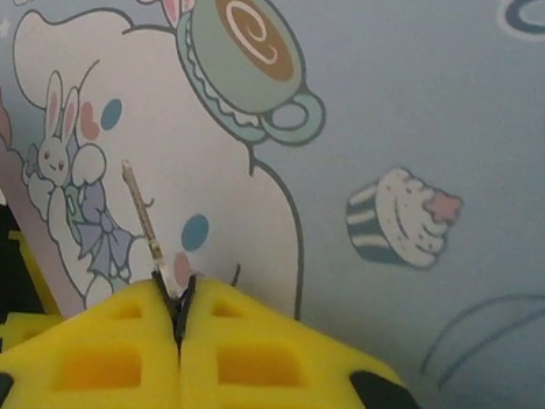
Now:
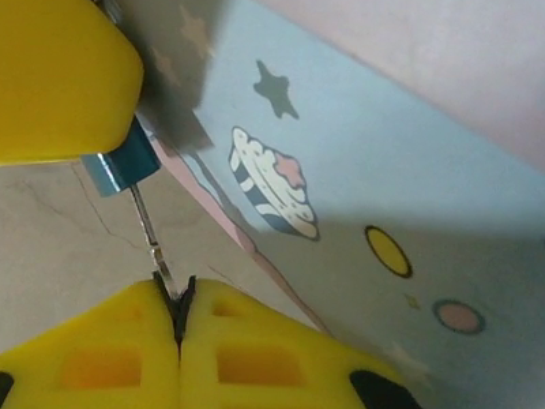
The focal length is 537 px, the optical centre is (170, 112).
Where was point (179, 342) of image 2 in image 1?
on the gripper
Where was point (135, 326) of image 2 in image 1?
on the gripper
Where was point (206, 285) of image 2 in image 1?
on the gripper
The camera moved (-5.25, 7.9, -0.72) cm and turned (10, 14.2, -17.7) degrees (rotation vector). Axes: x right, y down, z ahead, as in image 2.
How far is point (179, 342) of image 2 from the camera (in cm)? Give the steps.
Match in image 1: it moves with the camera, so can't triangulate
Estimated depth ≈ 7.0 cm
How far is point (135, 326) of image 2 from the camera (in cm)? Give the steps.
Match in image 1: it moves with the camera, so can't triangulate
Estimated depth ≈ 7.5 cm
